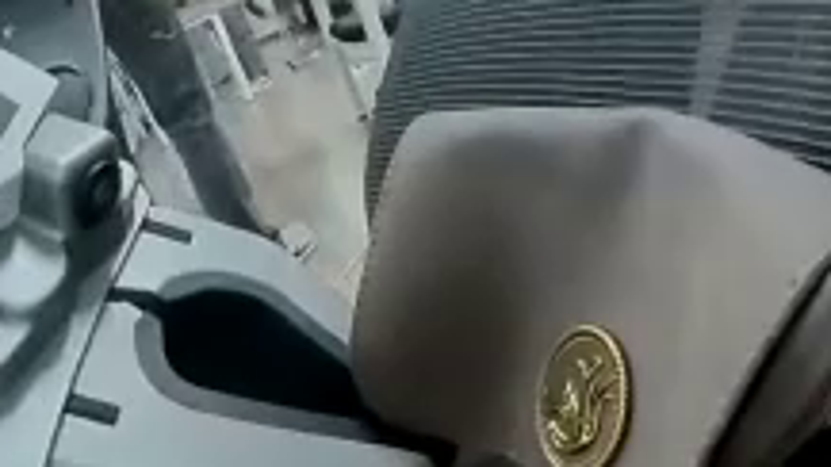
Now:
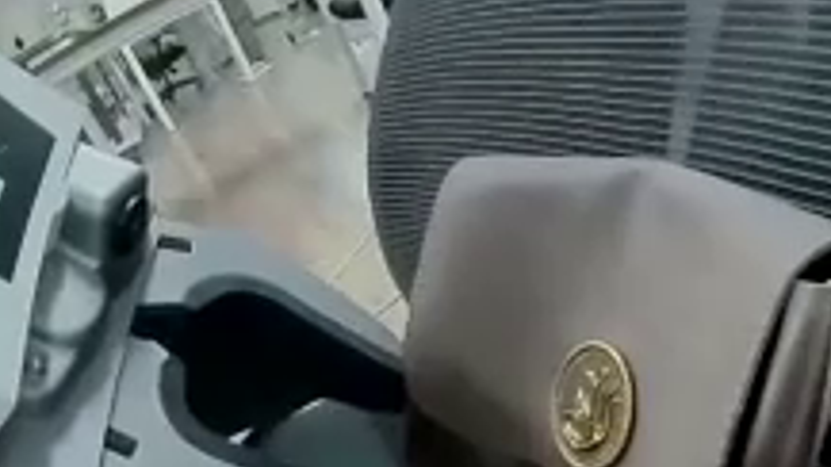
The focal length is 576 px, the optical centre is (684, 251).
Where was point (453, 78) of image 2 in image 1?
[458, 91]
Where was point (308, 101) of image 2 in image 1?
[306, 122]
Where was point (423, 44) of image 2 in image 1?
[429, 48]
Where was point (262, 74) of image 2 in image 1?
[261, 92]
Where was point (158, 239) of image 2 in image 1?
moved
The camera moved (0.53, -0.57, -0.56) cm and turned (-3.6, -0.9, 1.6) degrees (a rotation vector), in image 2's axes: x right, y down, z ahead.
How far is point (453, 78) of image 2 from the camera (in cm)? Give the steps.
In image 1: (458, 91)
Lens distortion: too large to triangulate
Depth ≈ 25.0 cm
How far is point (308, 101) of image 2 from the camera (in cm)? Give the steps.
In image 1: (306, 122)
Lens distortion: too large to triangulate
Depth ≈ 261.2 cm
